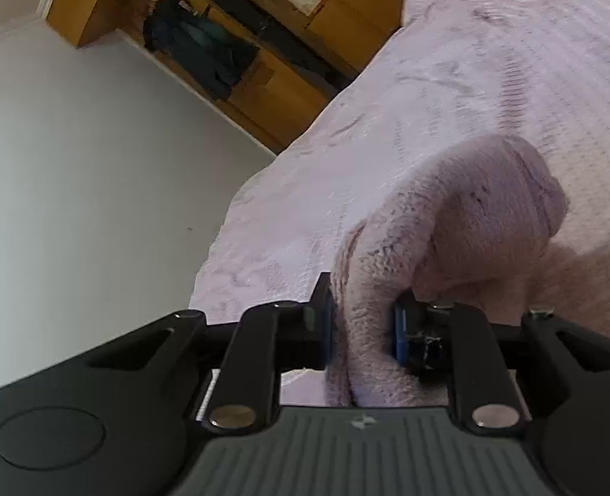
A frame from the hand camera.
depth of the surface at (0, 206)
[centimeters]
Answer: ~213.7 centimeters
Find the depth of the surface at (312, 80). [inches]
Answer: ~126.1 inches
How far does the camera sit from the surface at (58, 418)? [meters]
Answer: ~0.057 meters
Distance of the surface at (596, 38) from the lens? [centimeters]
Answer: ~28.4 centimeters
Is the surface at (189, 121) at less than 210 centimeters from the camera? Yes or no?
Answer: no
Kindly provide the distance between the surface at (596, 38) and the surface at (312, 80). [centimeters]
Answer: ~312.4 centimeters
